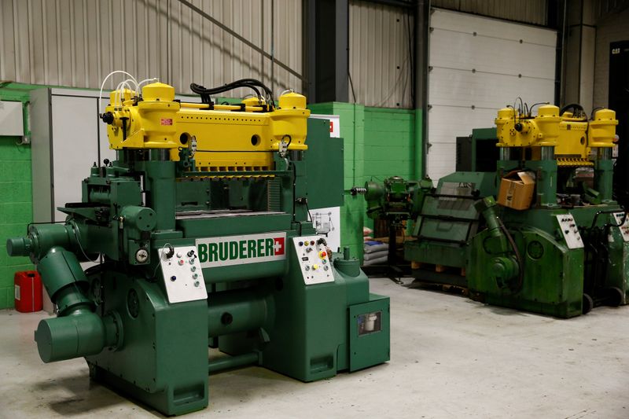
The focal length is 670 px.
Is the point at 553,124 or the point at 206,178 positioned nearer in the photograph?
the point at 206,178

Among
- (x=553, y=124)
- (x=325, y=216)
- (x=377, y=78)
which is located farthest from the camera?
(x=377, y=78)

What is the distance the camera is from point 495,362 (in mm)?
5023

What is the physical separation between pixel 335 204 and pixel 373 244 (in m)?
3.75

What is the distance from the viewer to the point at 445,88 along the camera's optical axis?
10250 mm

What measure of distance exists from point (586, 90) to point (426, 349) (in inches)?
319

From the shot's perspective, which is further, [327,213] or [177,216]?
[327,213]

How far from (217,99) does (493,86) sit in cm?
536

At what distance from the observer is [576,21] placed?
11.7 metres

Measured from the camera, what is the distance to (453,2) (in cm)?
1034

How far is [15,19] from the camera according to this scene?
6.73 metres

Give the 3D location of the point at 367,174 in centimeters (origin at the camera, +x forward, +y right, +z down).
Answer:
(961, 76, -50)

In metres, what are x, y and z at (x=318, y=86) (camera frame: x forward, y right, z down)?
(8.98, 0.06, -1.64)

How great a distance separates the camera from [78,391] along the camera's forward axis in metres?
4.42

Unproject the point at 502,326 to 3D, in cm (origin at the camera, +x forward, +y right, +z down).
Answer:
(612, 171, 107)

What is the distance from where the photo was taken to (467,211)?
7.47 metres

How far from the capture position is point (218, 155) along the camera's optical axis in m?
4.53

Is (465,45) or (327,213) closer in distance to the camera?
(327,213)

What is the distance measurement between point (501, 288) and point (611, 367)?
1.84 m

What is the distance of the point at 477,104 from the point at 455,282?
412 cm

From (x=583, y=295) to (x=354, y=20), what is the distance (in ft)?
16.3

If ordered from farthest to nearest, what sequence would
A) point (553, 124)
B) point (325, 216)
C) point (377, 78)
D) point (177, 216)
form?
point (377, 78)
point (325, 216)
point (553, 124)
point (177, 216)

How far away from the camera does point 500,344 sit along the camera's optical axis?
552 centimetres
